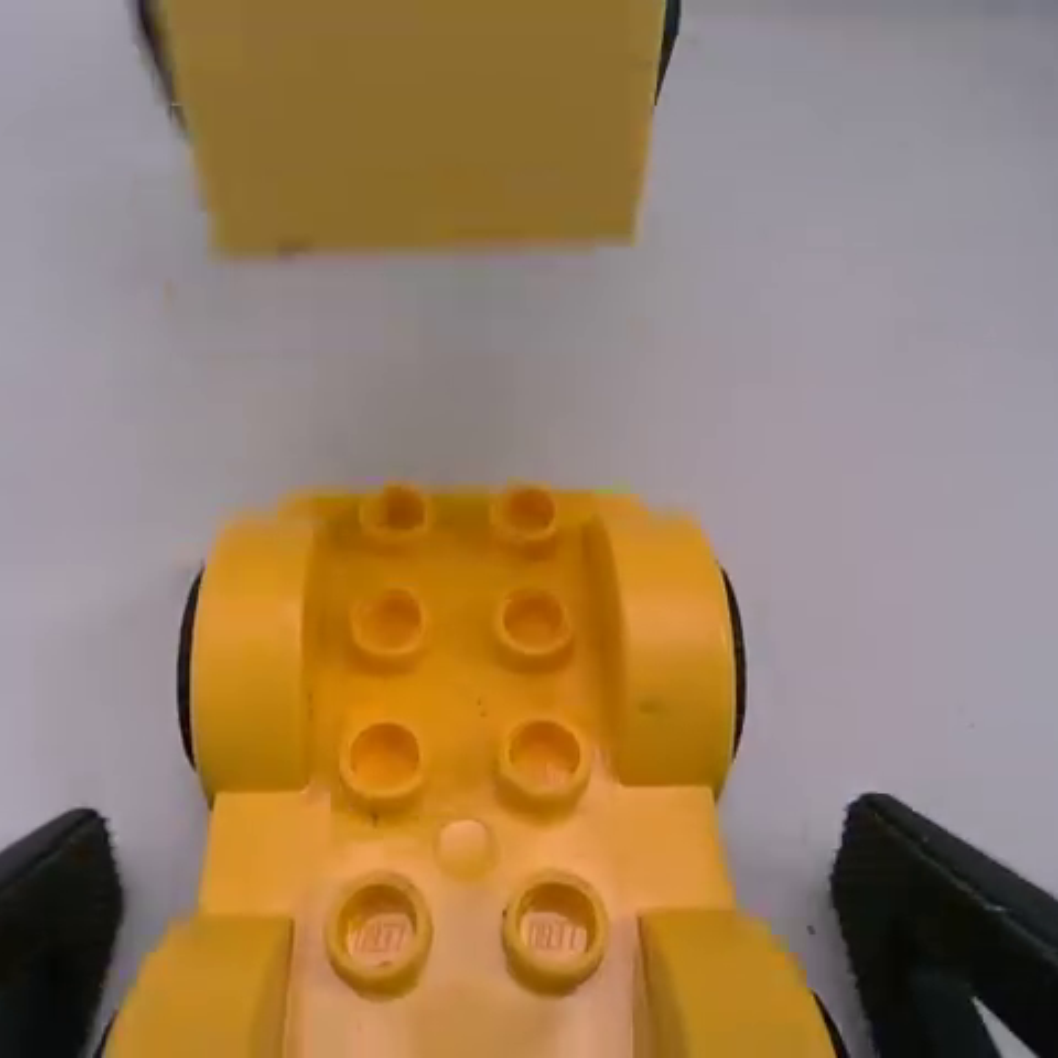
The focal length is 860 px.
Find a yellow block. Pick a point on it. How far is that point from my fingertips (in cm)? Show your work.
Where the fingertips would meet: pixel (477, 849), depth ~ 9.5 cm
Yellow block: pixel (358, 122), depth ~ 5.5 cm
Forward = object depth - fingertip depth = 5.5 - 9.5 = -4.0 cm
Right of the fingertips ~ -0.8 cm
Down from the fingertips ~ -6.1 cm
Distance = sqrt(forward**2 + right**2 + down**2) = sqrt((-4.0)**2 + (-0.8)**2 + (-6.1)**2) = 7.3 cm
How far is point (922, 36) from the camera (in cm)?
26.8
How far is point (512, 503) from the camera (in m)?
0.108
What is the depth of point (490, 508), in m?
0.108
